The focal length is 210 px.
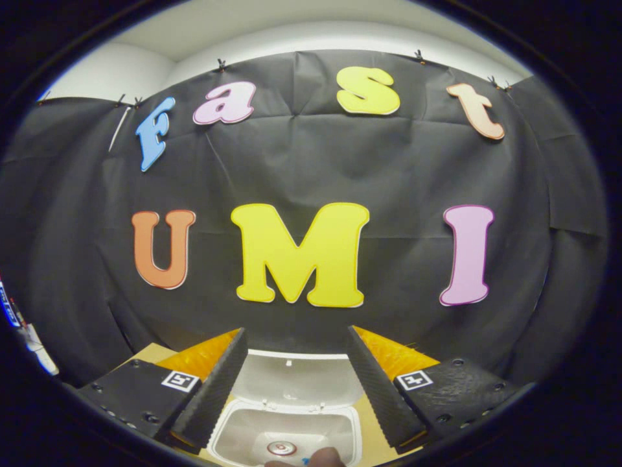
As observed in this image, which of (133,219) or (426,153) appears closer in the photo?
(426,153)

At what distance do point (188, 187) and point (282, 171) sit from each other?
0.987 ft

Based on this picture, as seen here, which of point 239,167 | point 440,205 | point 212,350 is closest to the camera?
point 212,350

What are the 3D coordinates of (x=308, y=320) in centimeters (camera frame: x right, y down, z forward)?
(-0.3, 25.8, 50.2)

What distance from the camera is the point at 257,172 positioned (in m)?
0.516

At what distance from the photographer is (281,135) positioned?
513 mm

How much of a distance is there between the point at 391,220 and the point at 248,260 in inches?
14.79

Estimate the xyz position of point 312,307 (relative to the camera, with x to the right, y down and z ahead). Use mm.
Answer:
(6, 214, 501)

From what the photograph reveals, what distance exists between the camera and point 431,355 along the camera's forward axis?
46.9cm

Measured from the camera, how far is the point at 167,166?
54.8 centimetres

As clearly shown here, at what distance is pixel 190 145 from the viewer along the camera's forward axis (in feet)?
1.773

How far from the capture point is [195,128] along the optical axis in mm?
537

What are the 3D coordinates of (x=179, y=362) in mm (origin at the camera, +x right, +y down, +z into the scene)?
(-70, 79, 73)

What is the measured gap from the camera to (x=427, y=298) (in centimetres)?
45.4

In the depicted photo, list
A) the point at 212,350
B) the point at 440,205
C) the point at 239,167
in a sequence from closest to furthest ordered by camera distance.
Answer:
the point at 212,350
the point at 440,205
the point at 239,167

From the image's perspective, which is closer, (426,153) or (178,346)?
(426,153)

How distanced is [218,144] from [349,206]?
1.424 ft

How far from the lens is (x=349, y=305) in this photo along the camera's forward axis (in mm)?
488

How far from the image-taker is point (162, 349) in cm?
55.2

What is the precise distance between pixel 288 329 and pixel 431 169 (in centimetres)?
62.2

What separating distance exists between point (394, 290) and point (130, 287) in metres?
0.928

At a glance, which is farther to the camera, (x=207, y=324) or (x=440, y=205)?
(x=207, y=324)

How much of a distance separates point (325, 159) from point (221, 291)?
496 millimetres
